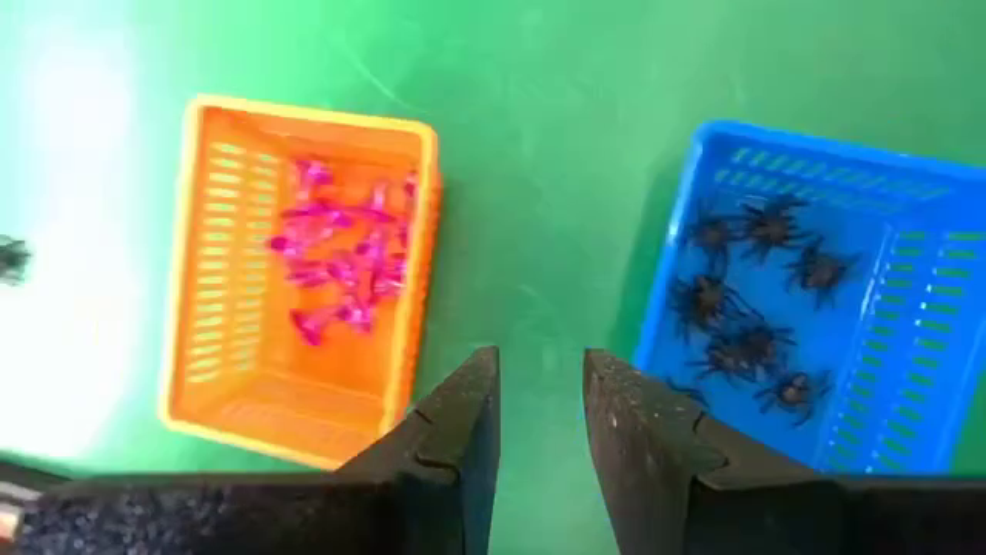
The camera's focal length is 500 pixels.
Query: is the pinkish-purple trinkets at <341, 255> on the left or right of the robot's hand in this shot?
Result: Left.
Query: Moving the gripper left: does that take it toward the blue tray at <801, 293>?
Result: No.
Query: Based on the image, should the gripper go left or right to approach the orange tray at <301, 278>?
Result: Left.
